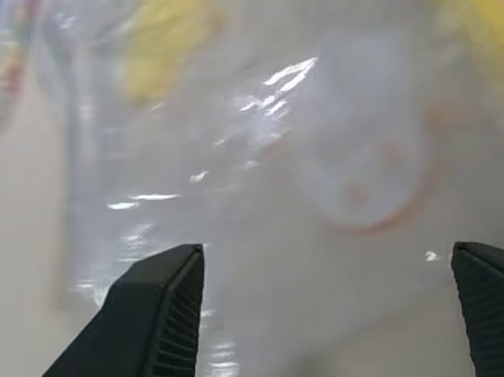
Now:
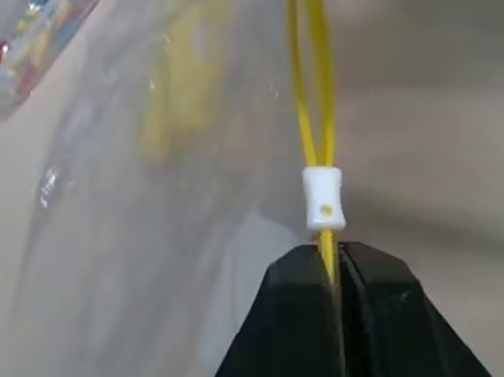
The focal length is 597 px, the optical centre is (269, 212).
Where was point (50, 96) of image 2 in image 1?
[30, 77]
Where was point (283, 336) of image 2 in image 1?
on the gripper
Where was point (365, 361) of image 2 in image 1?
on the gripper
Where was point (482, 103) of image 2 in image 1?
out of view
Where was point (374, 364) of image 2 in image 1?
on the gripper
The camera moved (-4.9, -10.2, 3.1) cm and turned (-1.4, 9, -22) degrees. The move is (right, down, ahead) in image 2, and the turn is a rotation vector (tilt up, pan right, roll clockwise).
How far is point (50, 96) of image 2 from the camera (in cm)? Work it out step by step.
Same point in image 1: (30, 77)
Lens distortion: small
Corrected for the turn = (30, 77) rotated by (1.4, -9, 22) degrees = (-8, -53)
Parallax in y = -53 - 96 = -149 px
Pixels from centre = -53 - 212 = -265 px
Depth = (focal length * move down - pixels from centre * move ahead) / parallax = (597 * (-10.2) - (-265) * 3.1) / (-149) = (-6089.4 - (-821.5)) / (-149) = -5267.9 / (-149) = 35.4 cm
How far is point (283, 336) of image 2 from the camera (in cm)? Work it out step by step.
Same point in image 1: it moves with the camera, so can't triangulate
Estimated depth: about 6.8 cm
